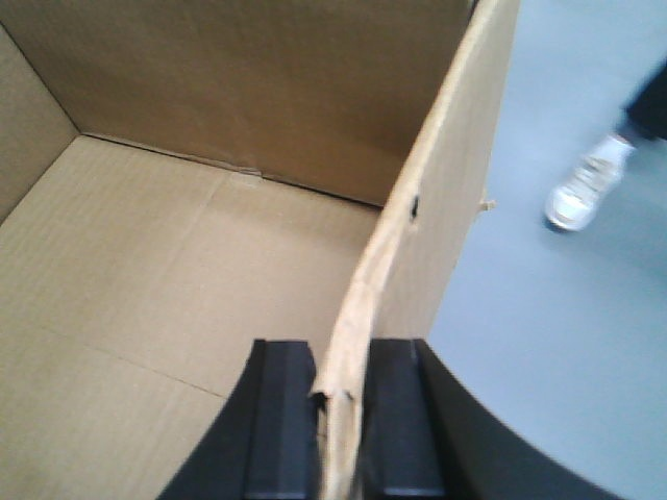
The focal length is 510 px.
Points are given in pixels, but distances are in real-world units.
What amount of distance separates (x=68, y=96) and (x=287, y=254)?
19.0cm

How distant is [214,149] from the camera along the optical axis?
0.352 m

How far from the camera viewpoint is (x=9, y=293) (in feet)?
1.113

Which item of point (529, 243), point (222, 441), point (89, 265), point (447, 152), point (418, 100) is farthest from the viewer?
point (529, 243)

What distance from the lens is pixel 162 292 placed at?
12.66 inches

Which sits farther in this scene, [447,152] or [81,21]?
[81,21]

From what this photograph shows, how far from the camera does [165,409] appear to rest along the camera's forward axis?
288 mm

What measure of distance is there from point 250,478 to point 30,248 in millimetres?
365

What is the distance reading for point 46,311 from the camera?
336 millimetres

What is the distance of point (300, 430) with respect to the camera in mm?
85

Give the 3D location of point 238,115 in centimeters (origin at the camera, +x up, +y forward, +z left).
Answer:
(7.1, 30.9, 5.7)

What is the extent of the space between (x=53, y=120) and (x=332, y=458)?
0.378 m

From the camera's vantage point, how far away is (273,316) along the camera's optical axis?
0.310m

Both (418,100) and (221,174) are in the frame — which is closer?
(418,100)

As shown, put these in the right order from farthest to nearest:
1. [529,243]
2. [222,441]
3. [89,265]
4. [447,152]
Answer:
[529,243] → [89,265] → [447,152] → [222,441]

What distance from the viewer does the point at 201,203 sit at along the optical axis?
35.8 centimetres

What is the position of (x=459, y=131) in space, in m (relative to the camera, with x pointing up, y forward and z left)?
(0.032, 0.163, -0.040)

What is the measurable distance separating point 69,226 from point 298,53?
0.226m

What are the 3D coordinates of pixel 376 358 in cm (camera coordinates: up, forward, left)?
(-2.6, 10.3, -0.9)

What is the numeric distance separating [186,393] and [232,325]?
1.78 inches

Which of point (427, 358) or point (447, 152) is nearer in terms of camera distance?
point (427, 358)

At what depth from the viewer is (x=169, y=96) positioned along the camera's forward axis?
315 mm

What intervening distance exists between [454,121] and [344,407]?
93mm
